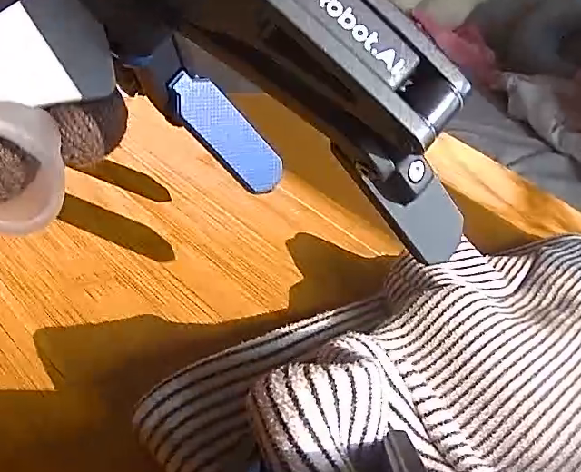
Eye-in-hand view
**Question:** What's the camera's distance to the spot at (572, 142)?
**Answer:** Approx. 984 mm.

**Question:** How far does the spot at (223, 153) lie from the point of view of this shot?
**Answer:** Approx. 265 mm.

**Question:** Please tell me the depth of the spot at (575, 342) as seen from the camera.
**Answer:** Approx. 252 mm.

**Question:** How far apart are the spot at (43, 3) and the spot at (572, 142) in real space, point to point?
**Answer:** Approx. 974 mm.

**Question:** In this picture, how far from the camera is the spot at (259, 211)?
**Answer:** Approx. 342 mm.

